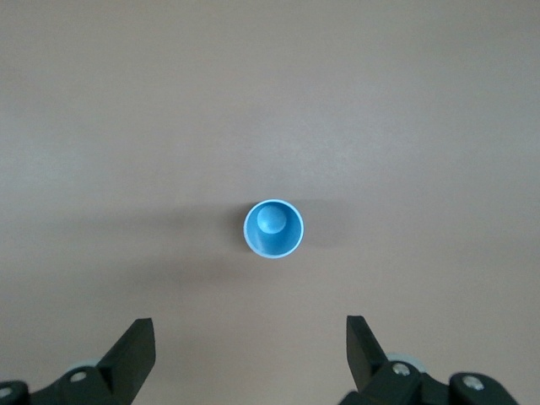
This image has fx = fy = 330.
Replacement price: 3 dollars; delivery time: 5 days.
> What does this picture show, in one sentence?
A blue cup stands on a plain, light greyish surface, with two black gripper fingers at the bottom edge of the view.
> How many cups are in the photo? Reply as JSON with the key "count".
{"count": 1}
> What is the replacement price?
3 dollars
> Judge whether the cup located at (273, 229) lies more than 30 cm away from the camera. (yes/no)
Yes.
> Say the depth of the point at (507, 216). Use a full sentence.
The depth of the point at (507, 216) is 54.4 cm.
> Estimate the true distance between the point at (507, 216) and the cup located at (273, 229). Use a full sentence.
A straight line from the point at (507, 216) to the cup located at (273, 229) would be 39.4 cm long.
